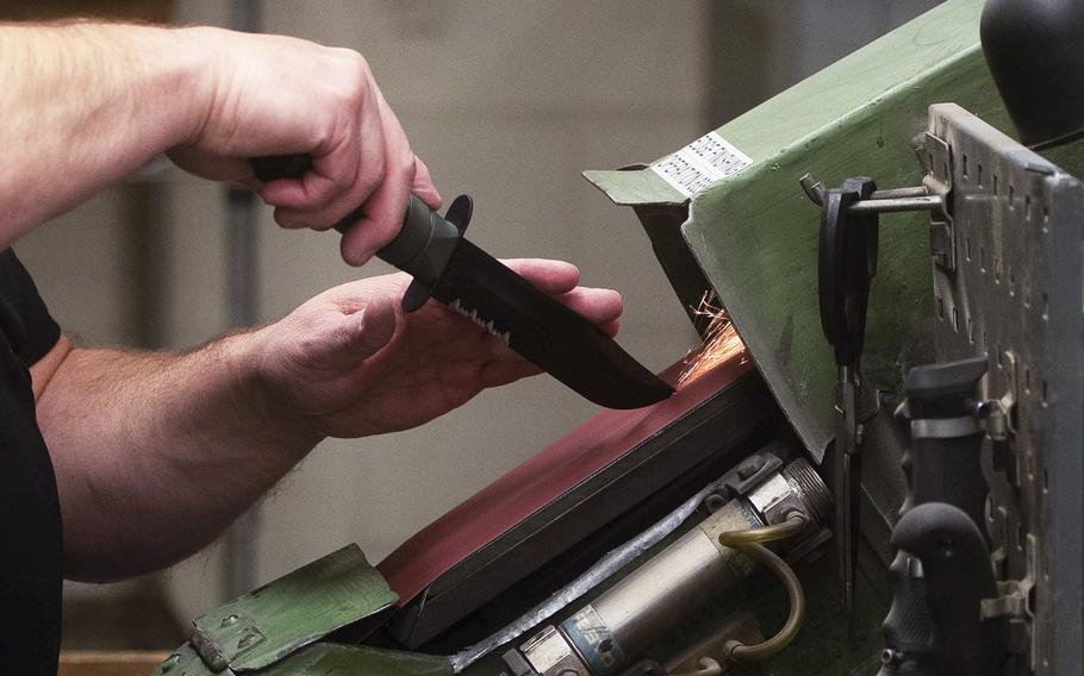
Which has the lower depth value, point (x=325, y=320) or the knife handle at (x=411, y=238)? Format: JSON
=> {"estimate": "knife handle at (x=411, y=238)"}
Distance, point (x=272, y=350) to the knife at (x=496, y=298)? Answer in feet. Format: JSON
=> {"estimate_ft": 0.7}
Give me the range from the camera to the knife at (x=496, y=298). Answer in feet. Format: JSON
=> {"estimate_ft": 4.0}
